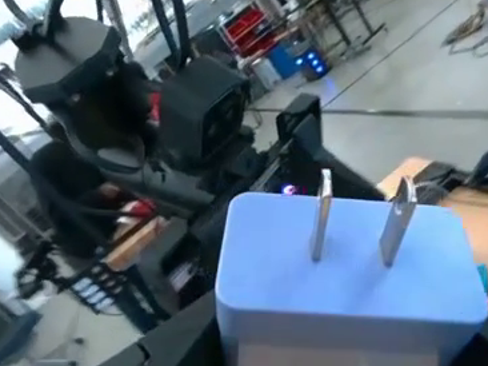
Please find the distance between the lilac plug block located at (348, 311) and the gripper's fingertips. Give it in centimetres.
The gap is 3.4 cm.
